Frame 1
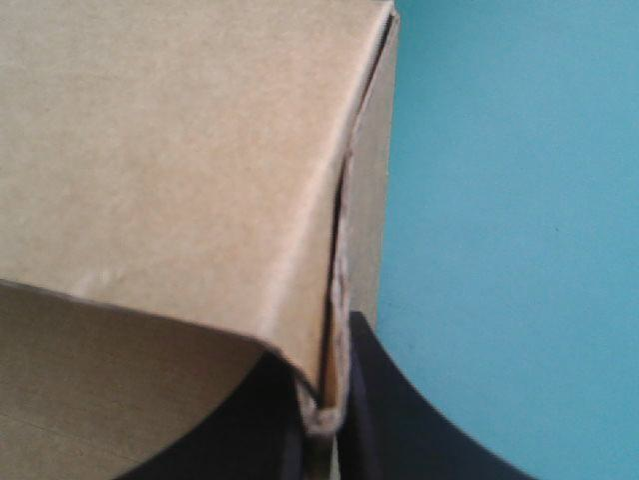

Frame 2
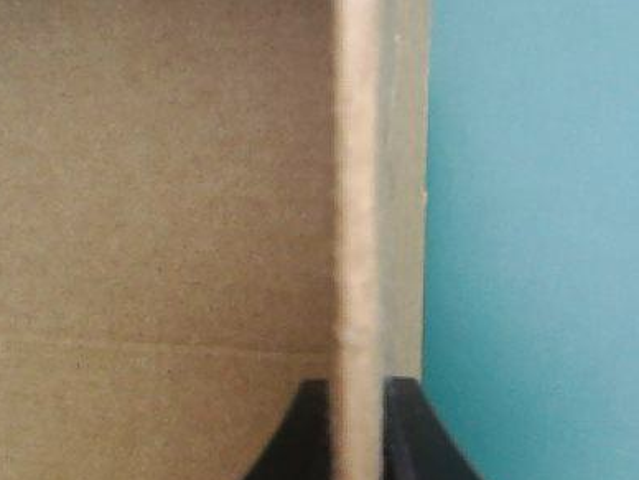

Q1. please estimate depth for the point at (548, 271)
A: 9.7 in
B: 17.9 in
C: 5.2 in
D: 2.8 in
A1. A

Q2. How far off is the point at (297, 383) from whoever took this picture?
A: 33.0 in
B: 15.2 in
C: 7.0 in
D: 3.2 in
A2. C

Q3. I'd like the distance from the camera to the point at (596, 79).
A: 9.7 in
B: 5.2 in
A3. A

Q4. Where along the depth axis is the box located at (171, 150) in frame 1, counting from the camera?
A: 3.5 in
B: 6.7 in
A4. A

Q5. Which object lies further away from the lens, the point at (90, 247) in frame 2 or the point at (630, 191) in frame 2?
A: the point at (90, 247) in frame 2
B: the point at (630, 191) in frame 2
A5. B

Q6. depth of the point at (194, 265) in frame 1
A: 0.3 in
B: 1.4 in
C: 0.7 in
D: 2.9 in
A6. D

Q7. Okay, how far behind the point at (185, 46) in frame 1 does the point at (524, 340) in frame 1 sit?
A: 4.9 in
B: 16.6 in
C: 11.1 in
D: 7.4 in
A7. D

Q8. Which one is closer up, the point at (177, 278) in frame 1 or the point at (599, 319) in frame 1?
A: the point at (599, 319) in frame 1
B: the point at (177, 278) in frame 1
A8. B

